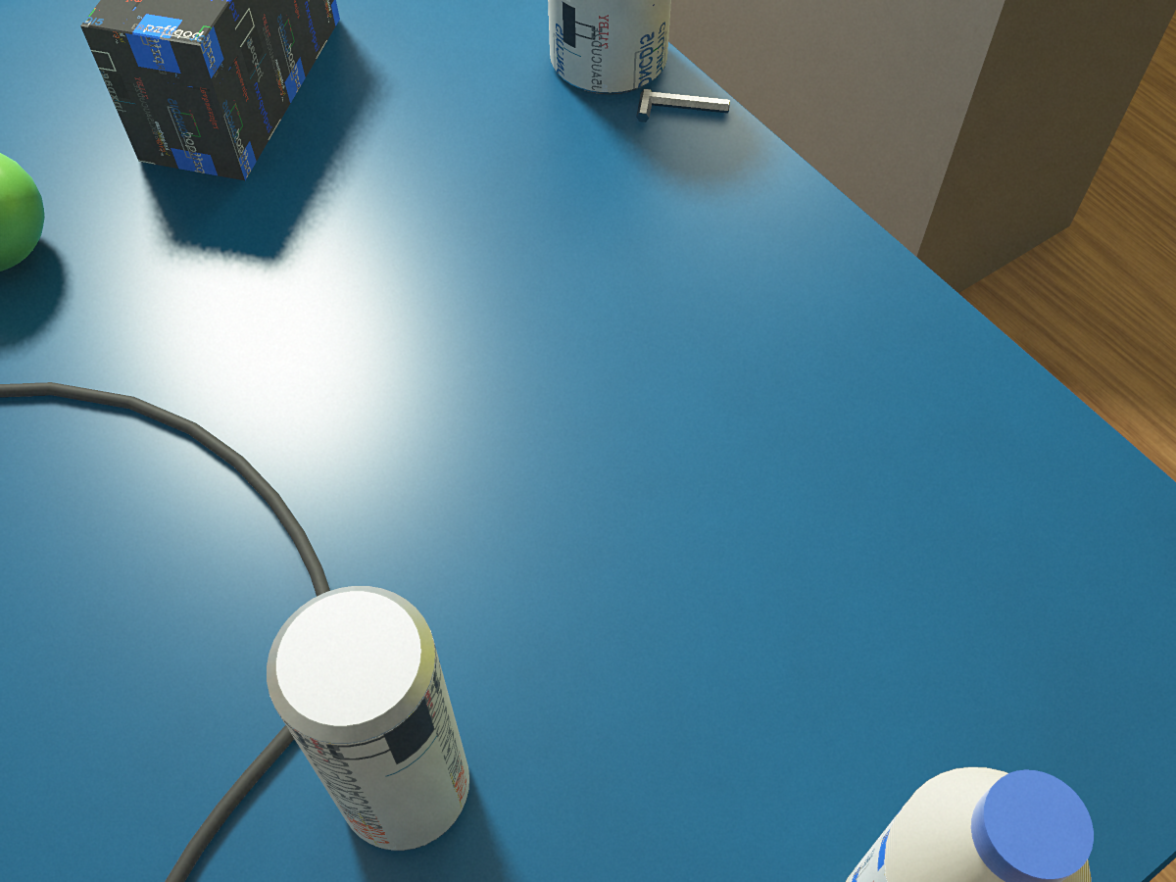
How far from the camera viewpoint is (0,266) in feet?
1.985

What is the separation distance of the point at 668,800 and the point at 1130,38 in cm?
134.6

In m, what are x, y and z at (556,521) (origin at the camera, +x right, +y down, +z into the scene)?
(-0.015, 0.038, 0.540)

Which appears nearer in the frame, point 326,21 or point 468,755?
point 468,755

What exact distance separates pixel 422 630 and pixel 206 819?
16.3cm

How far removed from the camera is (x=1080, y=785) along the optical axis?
0.471m

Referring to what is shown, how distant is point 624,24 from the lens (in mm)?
662

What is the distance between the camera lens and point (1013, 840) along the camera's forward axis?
0.317 meters

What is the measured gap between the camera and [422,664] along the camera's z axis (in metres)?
0.358

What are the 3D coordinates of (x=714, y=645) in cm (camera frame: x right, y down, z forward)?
(5.6, 9.0, 50.5)

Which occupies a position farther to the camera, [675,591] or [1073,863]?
[675,591]

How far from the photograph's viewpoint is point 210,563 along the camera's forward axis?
528 mm

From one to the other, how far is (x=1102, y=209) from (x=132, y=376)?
1649mm

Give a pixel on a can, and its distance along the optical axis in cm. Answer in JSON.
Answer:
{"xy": [371, 713], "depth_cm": 34.9}

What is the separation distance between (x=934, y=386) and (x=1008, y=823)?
302 mm

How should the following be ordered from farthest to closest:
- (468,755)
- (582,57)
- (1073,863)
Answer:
(582,57) > (468,755) > (1073,863)

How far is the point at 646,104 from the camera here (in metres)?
0.693

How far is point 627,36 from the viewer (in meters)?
0.670
